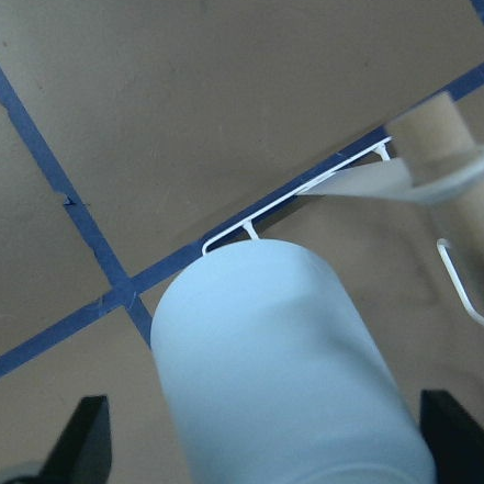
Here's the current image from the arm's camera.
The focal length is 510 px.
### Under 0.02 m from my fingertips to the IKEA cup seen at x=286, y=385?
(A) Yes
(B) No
(B) No

